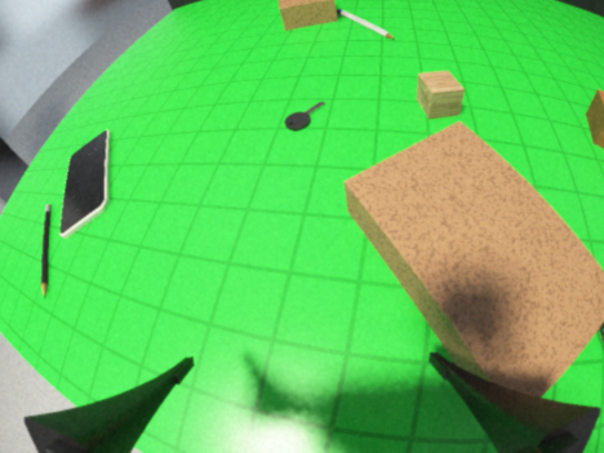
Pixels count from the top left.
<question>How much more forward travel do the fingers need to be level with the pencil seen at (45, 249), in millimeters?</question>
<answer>111 mm or so.</answer>
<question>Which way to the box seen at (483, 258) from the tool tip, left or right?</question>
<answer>My answer: right.</answer>
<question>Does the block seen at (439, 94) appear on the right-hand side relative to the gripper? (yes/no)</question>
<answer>Yes</answer>
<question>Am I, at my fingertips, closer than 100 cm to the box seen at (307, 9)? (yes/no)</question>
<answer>Yes</answer>
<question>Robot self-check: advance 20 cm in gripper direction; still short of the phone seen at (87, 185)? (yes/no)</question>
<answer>No</answer>
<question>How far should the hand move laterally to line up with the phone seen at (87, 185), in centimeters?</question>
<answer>24 cm to the left, more or less.</answer>
